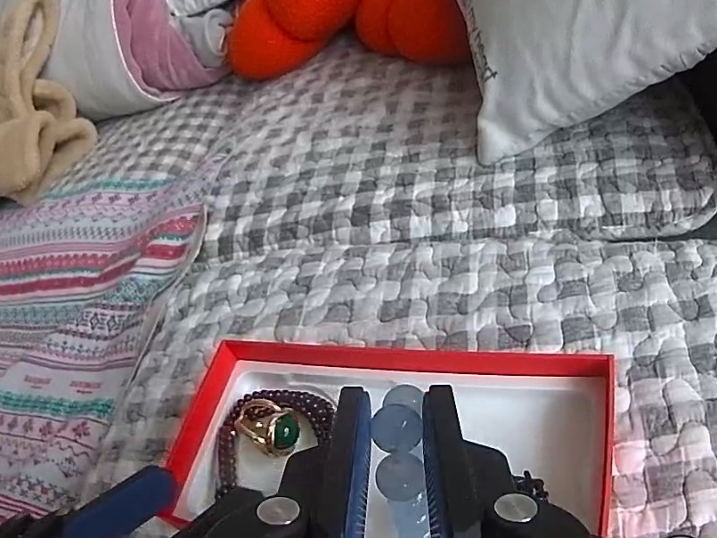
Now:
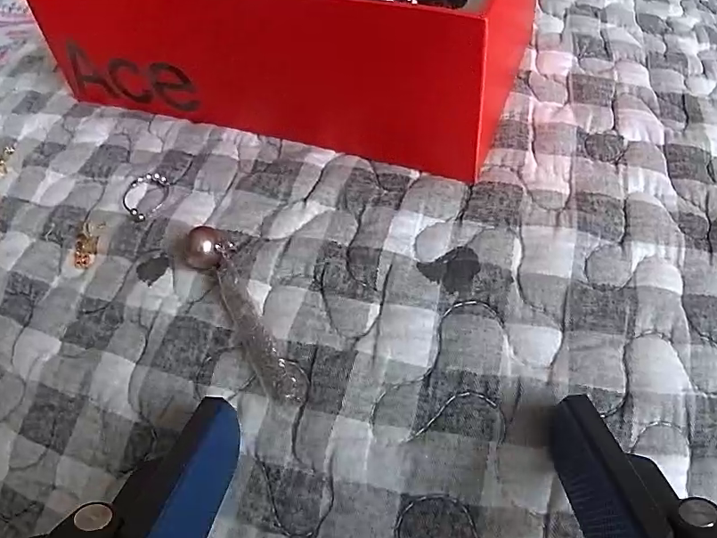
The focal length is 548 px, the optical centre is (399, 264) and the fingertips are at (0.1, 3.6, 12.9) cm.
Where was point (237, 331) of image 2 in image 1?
out of view
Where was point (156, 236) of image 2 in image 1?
out of view
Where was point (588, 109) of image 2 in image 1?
[665, 506]
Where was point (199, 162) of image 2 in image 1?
out of view
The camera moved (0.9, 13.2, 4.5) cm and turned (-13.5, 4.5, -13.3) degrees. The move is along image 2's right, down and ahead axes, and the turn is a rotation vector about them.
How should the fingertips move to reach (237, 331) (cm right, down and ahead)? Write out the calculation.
Same point in image 1: out of view, so can't triangulate
Depth by eye ≈ 13.6 cm
Right of the camera ≈ -4.2 cm
Down from the camera ≈ 1.7 cm
Offset = (right, down, depth) − fingertips = (-4.2, 1.7, 13.6) − (0.1, 3.6, 12.9) = (-4.3, -1.9, 0.7) cm
Between the fingers? maybe
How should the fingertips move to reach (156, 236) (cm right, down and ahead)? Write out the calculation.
Same point in image 1: out of view, so can't triangulate
Depth by eye ≈ 15.6 cm
Right of the camera ≈ -7.4 cm
Down from the camera ≈ -0.9 cm
Offset = (right, down, depth) − fingertips = (-7.4, -0.9, 15.6) − (0.1, 3.6, 12.9) = (-7.5, -4.5, 2.7) cm
Between the fingers? no
